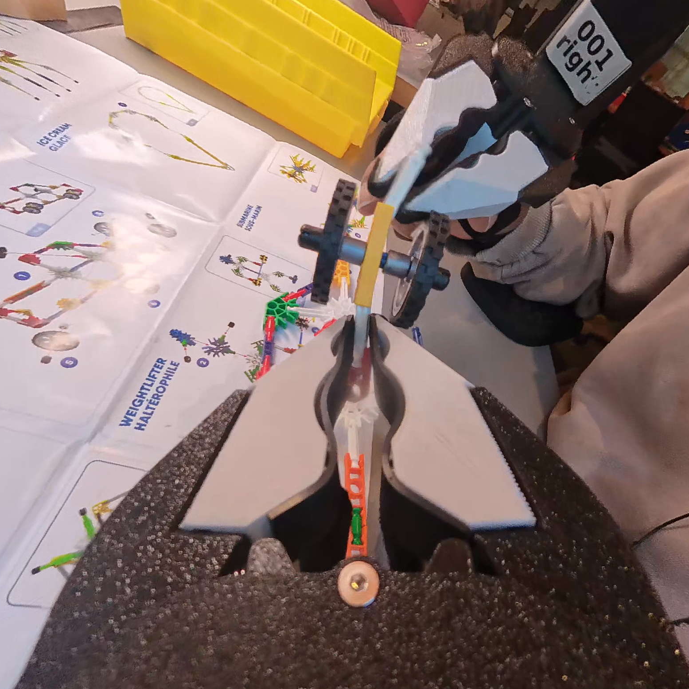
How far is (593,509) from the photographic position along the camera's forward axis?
0.063 meters

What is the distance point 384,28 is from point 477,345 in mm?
560

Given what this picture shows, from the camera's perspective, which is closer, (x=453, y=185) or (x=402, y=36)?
(x=453, y=185)

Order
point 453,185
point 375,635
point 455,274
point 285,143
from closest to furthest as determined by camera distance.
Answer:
point 375,635 → point 453,185 → point 455,274 → point 285,143

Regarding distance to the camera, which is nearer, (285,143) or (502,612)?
(502,612)

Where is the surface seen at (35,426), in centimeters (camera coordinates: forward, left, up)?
(17.0, 13.8, -3.8)

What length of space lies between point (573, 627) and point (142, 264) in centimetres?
27.6

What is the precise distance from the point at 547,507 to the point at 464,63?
7.73 inches

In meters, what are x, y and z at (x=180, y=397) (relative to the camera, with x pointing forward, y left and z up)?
(0.202, 0.089, -0.030)

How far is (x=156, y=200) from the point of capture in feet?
0.947

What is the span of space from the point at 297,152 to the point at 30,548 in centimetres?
41.3

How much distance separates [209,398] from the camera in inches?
8.20

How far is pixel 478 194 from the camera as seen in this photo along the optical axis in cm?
14.8

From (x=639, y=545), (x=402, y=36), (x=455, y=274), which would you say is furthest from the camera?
(x=402, y=36)

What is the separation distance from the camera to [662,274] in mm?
307

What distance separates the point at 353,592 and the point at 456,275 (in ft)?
1.263

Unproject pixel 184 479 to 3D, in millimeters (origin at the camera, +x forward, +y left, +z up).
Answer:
(73, 32, -27)

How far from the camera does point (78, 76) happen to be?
0.345 metres

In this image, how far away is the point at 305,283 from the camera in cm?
29.7

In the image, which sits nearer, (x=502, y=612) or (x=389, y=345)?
(x=502, y=612)

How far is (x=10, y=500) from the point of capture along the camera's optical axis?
5.96 inches

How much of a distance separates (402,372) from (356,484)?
0.111 metres

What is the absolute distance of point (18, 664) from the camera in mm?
125
